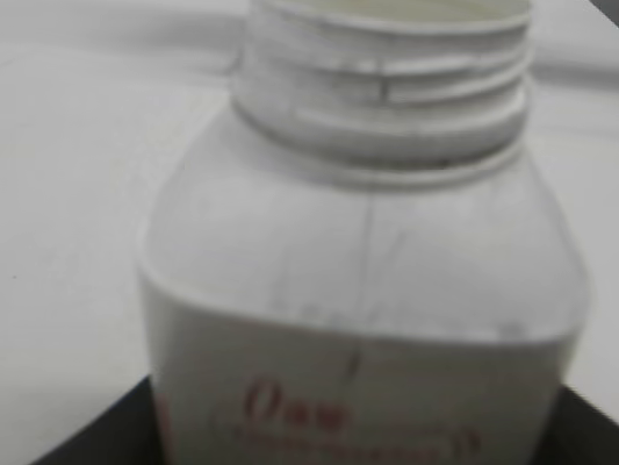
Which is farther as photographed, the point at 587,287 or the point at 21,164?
the point at 21,164

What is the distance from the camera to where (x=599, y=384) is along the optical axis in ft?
0.591

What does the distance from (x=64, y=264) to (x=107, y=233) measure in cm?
2.2

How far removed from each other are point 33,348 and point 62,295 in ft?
0.078

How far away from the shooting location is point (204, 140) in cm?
27.7

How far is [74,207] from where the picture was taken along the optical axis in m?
0.246

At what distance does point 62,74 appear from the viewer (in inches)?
14.16

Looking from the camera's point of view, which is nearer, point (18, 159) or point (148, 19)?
point (18, 159)

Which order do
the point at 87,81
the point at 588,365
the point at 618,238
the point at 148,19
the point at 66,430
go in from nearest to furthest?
1. the point at 66,430
2. the point at 588,365
3. the point at 618,238
4. the point at 87,81
5. the point at 148,19

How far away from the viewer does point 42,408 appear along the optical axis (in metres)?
0.167

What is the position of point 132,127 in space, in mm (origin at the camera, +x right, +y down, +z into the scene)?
(-94, -56, 307)

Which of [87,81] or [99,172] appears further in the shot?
[87,81]

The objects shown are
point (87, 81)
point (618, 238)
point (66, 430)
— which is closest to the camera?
point (66, 430)

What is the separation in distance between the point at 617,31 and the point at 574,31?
41 millimetres

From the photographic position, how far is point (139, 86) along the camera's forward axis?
1.150ft

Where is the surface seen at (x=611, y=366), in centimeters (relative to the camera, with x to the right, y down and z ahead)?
(9.8, 4.4, 18.6)

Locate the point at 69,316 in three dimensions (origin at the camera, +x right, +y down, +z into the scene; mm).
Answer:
(-80, 28, 196)

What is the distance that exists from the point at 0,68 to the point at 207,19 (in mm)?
165

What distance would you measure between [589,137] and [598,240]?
0.340 ft

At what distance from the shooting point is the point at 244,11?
0.491m

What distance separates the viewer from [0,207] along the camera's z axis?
0.244 metres

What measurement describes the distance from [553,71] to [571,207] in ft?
0.610

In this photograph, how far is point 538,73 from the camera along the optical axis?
0.400 meters
